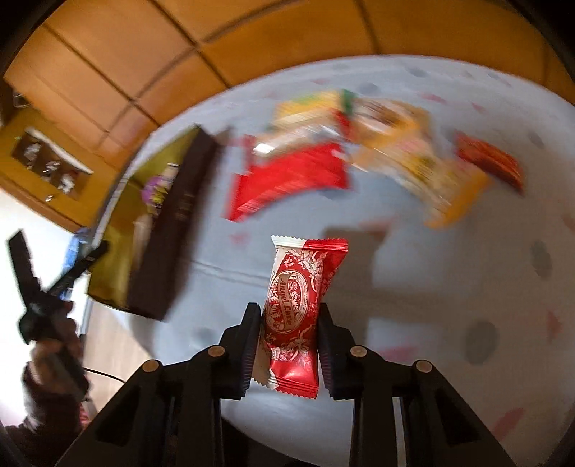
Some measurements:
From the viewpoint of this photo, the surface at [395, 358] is 111 millimetres away.
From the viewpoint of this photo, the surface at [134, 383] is 53 millimetres away.
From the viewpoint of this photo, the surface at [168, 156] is 331 millimetres away.
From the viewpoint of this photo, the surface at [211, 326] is 174 millimetres away.
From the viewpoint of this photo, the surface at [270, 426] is 122 millimetres away.
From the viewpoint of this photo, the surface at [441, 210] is 123 millimetres away.
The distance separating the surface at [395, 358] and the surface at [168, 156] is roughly 425 millimetres.
